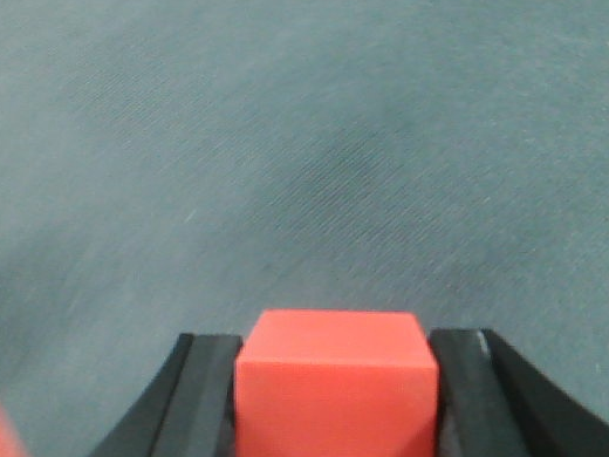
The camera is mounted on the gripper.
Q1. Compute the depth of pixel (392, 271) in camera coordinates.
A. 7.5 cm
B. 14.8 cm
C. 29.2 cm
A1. C

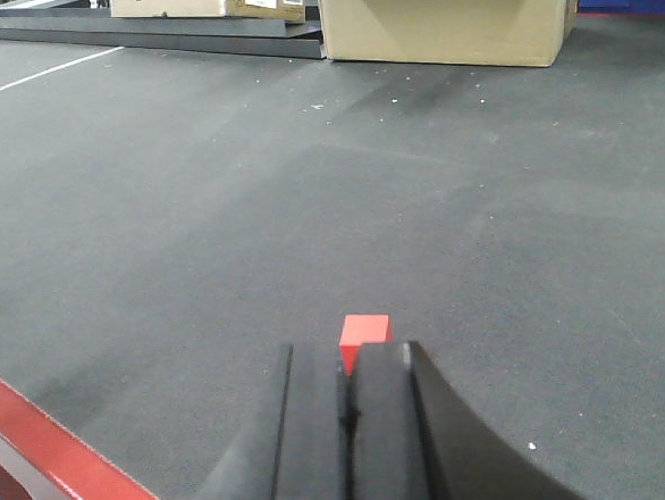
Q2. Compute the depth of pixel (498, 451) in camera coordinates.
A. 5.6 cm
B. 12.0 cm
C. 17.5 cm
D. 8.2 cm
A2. D

